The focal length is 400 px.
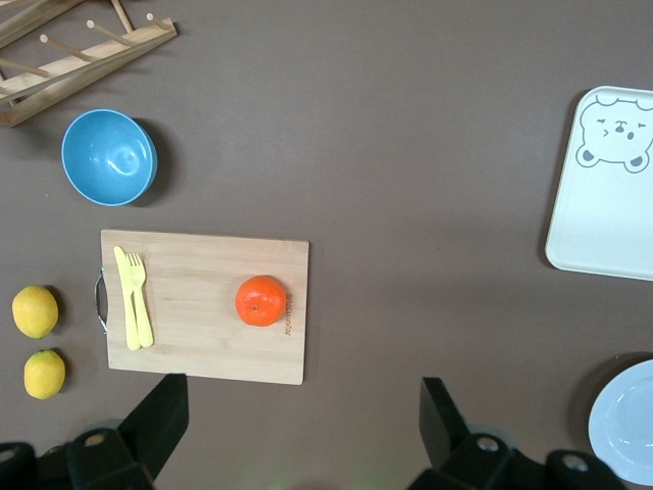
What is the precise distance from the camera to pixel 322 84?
0.575 meters

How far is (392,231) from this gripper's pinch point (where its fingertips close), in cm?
46.7

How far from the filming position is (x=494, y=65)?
560 millimetres

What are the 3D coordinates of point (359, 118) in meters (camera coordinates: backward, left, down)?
(-0.582, -0.044, -0.192)

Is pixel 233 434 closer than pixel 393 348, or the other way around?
pixel 393 348

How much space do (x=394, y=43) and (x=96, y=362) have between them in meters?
0.705

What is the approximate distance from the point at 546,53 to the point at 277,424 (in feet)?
2.338

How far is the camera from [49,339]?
26.47 inches

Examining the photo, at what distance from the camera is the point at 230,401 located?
26.62 inches

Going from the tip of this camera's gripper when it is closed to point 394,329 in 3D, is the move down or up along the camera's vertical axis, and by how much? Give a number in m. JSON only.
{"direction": "down", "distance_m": 0.067}

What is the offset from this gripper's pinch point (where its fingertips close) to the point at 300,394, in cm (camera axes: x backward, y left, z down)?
(-50.3, 3.9, 18.3)

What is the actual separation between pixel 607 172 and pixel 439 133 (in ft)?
0.833

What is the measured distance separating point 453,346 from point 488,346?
56mm

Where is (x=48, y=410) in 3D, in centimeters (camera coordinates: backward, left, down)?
(-69.8, 50.1, 28.8)

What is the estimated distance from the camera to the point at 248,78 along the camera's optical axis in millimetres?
579

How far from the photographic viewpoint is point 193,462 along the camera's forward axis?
70.3 cm

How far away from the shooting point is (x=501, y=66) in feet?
1.835

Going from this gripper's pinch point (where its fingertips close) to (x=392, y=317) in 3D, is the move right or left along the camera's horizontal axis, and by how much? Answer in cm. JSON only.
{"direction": "right", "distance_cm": 11.1}

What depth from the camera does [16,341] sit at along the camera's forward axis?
676 millimetres

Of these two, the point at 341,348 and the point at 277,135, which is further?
the point at 341,348

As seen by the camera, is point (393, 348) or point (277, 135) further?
point (393, 348)

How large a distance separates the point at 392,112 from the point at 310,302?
316 mm

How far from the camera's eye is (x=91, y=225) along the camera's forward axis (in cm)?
63.1

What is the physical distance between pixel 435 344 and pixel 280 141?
1.322 feet

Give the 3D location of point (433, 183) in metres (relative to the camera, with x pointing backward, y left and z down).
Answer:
(-0.594, -0.155, -0.099)
